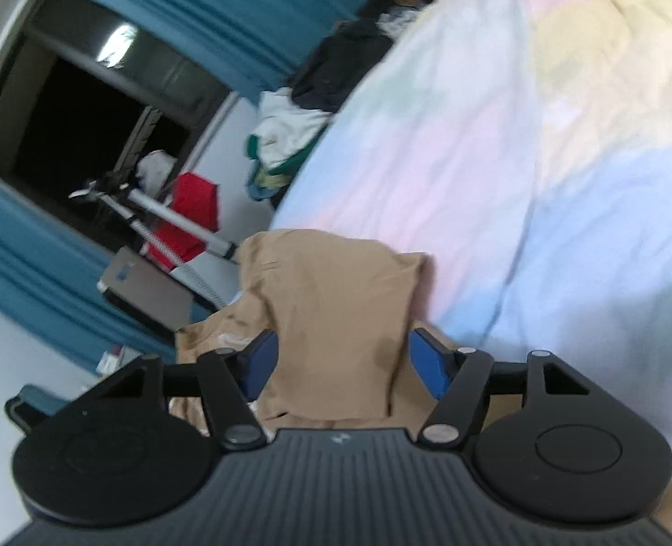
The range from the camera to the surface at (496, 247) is 200 millimeters.
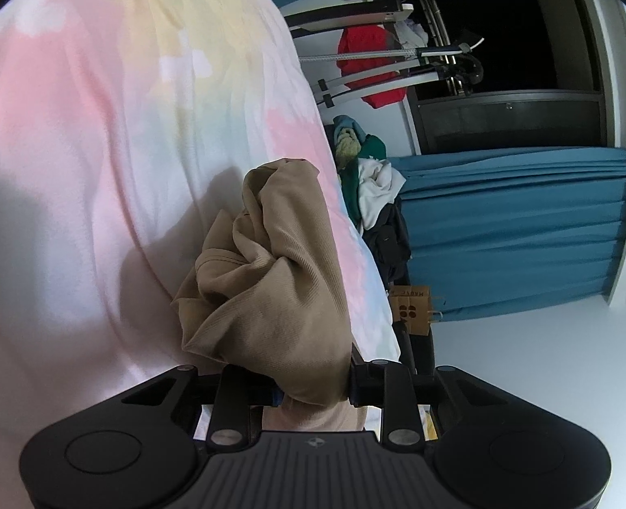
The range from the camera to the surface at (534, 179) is 1382 millimeters.
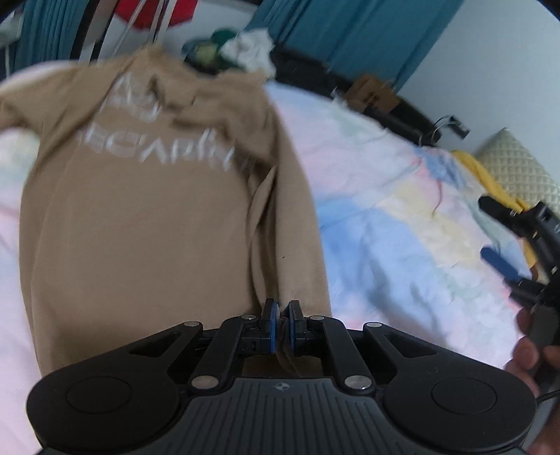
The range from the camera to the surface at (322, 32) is 1255 millimeters.
